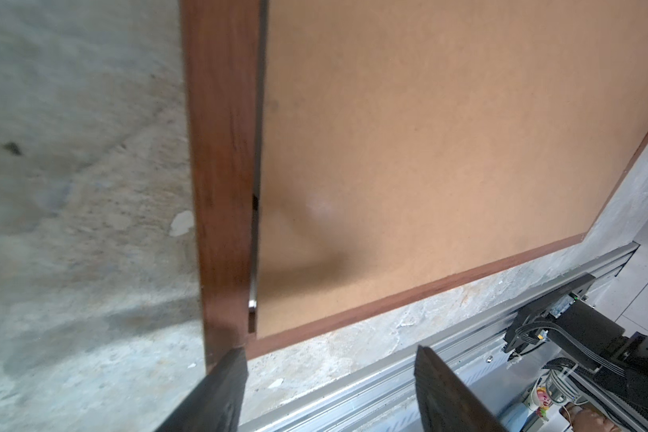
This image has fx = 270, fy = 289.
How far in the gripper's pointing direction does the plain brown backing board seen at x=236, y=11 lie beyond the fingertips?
For the fingertips to be even with the plain brown backing board seen at x=236, y=11, the arm must advance 1.4 cm.
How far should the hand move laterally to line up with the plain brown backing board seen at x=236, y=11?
Relative to the jaws, the side-to-side position of the plain brown backing board seen at x=236, y=11 is 2.1 cm to the left.
